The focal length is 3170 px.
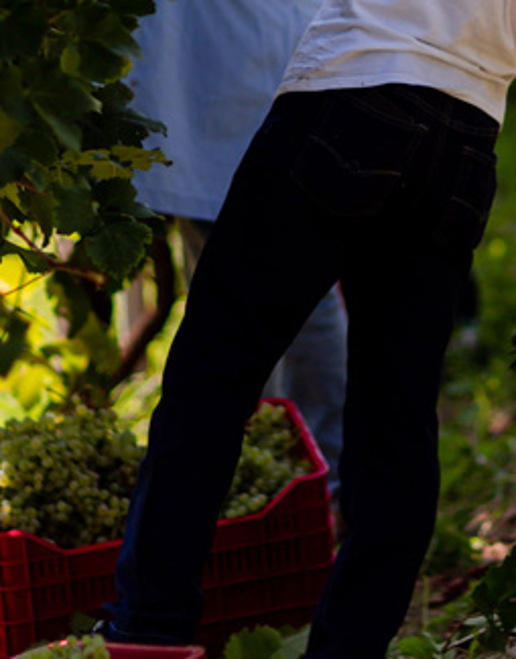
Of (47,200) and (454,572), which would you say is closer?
(47,200)

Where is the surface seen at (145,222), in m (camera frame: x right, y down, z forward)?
(-0.20, -0.19, 5.64)

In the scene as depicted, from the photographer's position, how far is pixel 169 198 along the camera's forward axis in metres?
6.58

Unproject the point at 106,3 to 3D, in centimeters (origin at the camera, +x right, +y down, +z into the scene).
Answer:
(-22, -48, 469)

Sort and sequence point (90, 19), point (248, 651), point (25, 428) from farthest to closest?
point (25, 428)
point (248, 651)
point (90, 19)

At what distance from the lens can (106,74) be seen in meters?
4.54

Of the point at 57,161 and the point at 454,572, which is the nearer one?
the point at 57,161

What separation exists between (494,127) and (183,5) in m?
1.69

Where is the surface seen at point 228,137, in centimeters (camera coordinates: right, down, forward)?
(-6, -41, 675)

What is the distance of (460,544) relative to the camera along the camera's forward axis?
7629 millimetres

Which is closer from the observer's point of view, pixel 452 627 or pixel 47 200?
pixel 47 200

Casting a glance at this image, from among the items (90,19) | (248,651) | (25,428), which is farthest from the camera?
(25,428)

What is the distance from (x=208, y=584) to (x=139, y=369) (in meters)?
3.80

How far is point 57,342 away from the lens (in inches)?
290

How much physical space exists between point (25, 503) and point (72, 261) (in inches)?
46.3

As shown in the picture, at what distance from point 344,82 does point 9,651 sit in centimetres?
155

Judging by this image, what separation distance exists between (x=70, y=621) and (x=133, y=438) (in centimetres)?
66

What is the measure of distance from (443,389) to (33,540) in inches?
168

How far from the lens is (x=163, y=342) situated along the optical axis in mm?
10405

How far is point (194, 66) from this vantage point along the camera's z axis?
6.78 m

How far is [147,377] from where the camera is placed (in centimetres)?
993

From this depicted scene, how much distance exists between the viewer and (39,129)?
4675 millimetres

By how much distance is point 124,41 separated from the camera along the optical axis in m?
4.58
